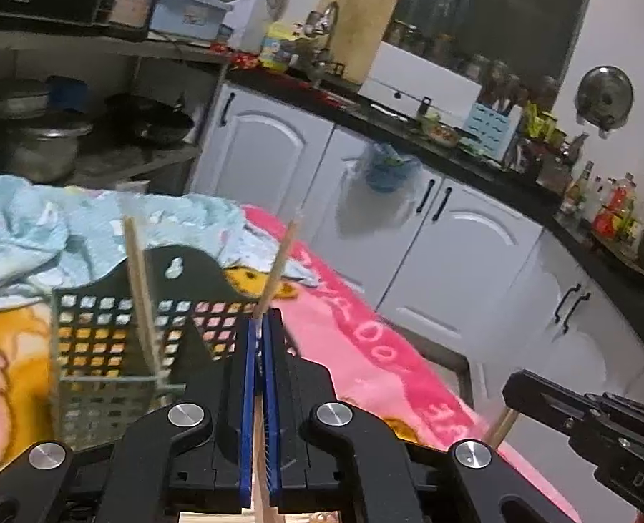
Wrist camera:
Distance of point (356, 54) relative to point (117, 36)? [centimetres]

around 122.4 cm

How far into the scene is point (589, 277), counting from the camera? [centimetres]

around 102.7 cm

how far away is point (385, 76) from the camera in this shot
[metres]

around 1.861 m

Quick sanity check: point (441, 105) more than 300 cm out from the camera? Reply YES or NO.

NO

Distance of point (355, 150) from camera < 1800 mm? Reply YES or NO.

YES

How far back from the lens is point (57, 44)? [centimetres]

around 63.4 cm

